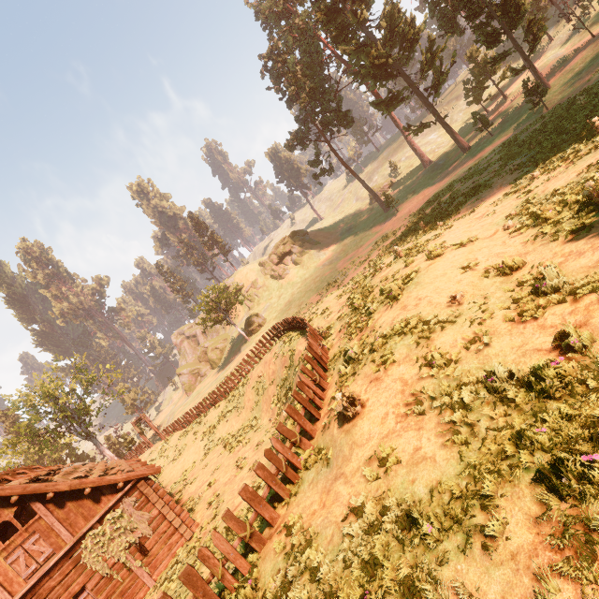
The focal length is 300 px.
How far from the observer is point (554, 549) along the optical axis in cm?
347

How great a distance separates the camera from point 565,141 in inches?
623

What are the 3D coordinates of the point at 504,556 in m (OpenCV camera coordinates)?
(2.54, 3.19, 3.72)

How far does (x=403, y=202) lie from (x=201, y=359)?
4504 cm

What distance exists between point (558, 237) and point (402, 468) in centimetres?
779

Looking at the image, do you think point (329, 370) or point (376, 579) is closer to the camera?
point (376, 579)

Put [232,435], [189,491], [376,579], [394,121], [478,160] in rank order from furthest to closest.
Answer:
[394,121] → [478,160] → [232,435] → [189,491] → [376,579]

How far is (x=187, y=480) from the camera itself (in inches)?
834

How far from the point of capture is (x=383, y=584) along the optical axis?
4.31 m

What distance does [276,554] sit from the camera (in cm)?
643

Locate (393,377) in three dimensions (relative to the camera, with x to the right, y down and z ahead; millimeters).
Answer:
(2461, 2045, 7836)

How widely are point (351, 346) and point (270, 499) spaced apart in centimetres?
553

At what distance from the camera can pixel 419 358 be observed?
7734 millimetres

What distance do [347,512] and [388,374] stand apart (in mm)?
3442

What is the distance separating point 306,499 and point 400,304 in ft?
21.5

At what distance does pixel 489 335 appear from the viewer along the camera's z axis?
6.93 meters

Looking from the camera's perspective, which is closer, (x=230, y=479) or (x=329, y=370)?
(x=329, y=370)

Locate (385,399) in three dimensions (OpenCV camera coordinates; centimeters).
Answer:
(214, 249, 748)

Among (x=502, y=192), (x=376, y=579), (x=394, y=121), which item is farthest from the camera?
(x=394, y=121)

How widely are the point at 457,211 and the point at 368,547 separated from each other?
20.3m

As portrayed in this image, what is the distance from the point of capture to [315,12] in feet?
125

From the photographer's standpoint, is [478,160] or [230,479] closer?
[230,479]

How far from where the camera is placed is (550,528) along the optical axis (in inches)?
143
